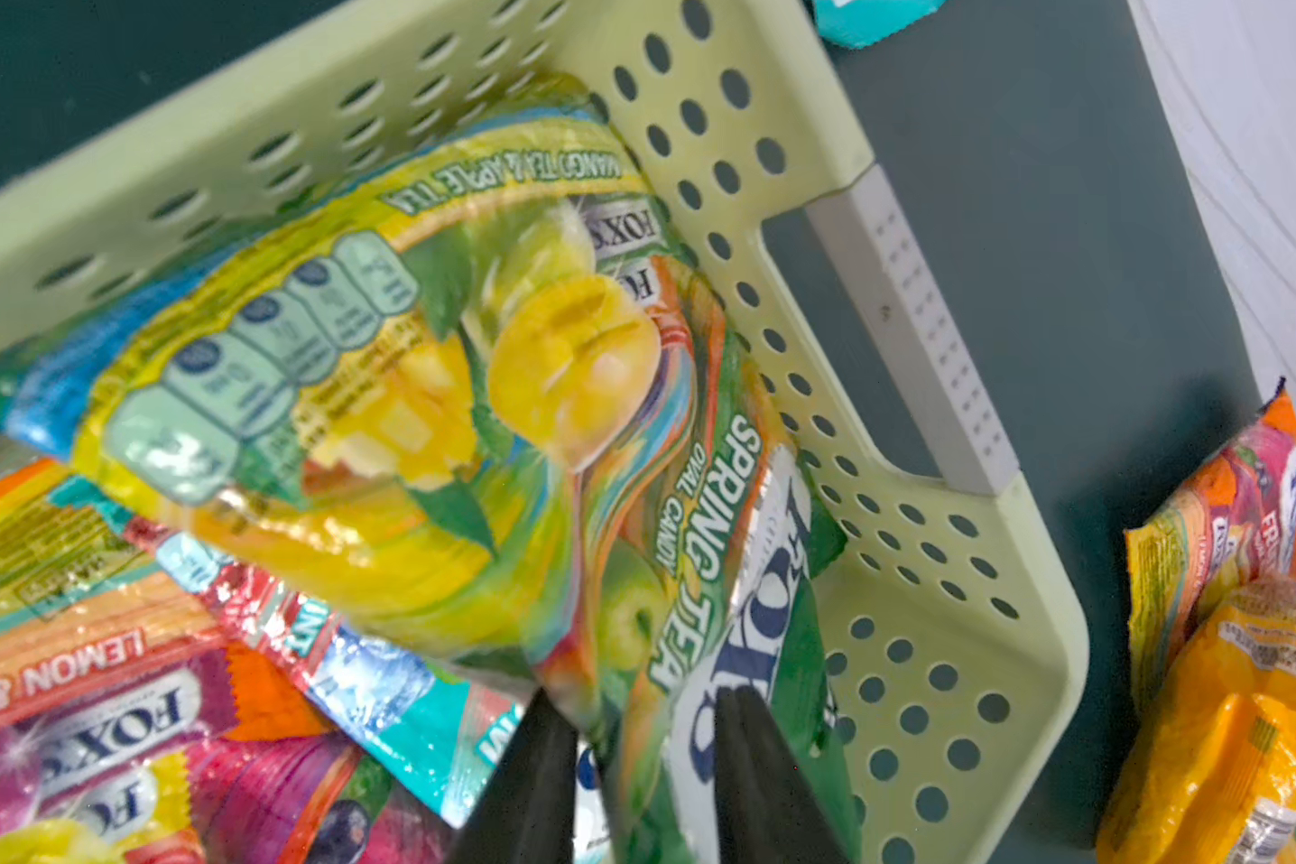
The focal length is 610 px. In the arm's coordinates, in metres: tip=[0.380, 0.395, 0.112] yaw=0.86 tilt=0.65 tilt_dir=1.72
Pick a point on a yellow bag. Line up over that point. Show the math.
Yellow bag: at (1257, 763)
Spot straight below the gripper: (495, 562)
Error right in the image: about 0.307 m
Error up in the image: about -0.098 m
Image right, in the arm's axes = (cos(yaw), sin(yaw)) = (cos(0.86), sin(0.86)) = (0.652, 0.758)
Image up, in the arm's axes = (-sin(yaw), cos(yaw)) = (-0.758, 0.652)
Move = error right * image right + error up * image up = 0.307 * (0.652, 0.758) + (-0.098) * (-0.758, 0.652) = (0.274, 0.169) m
Target = tip + move = (0.380, 0.395) + (0.274, 0.169) = (0.654, 0.564) m
Distance to move = sqrt(0.274^2 + 0.169^2) = 0.322 m
Lined up before the move (within 0.02 m)? 0.322 >= 0.02, so no
